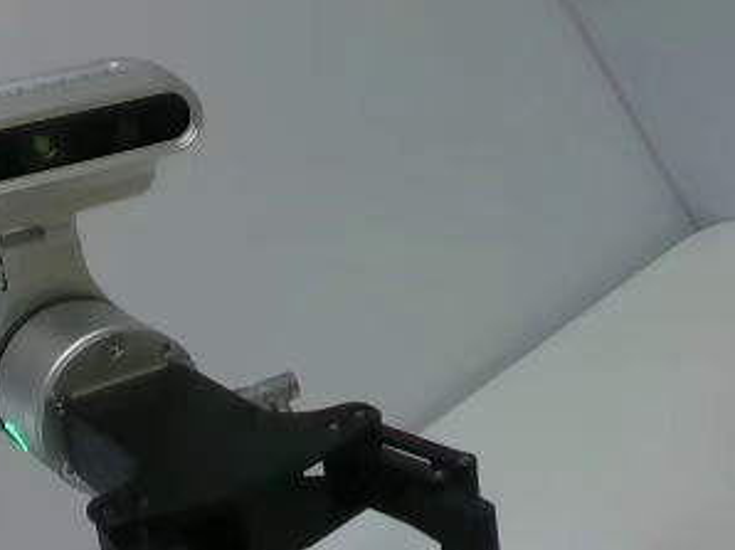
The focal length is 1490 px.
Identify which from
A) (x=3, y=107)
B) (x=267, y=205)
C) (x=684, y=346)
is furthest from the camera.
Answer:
(x=267, y=205)

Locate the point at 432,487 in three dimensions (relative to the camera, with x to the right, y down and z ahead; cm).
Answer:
(1.9, 6.2, 43.5)

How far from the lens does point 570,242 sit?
0.99 metres

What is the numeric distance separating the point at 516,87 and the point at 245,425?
567 mm

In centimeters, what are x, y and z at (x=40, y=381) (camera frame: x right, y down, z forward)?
(-10.7, 3.5, 48.9)

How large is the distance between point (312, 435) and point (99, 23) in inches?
19.85

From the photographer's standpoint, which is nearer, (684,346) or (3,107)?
(3,107)

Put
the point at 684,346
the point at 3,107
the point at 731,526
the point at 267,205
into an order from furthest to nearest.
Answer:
the point at 267,205
the point at 684,346
the point at 731,526
the point at 3,107

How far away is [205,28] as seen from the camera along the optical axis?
0.91 meters

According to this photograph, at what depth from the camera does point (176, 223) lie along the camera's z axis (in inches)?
35.45

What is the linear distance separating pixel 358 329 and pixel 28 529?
0.764ft

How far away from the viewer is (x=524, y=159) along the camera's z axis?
38.50 inches

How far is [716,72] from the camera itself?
0.89 meters

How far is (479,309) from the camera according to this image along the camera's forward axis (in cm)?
96.5

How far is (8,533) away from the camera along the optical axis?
0.86 m

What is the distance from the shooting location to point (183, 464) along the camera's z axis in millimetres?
434

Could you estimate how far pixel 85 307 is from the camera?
516 mm

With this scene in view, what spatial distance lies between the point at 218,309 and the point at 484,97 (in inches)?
8.83

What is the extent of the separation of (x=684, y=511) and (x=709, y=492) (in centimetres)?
1.4

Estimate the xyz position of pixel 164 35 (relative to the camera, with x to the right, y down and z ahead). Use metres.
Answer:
(-0.122, -0.144, 0.899)

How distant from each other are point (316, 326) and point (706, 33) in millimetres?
292

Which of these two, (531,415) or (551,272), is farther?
(551,272)

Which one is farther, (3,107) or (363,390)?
(363,390)
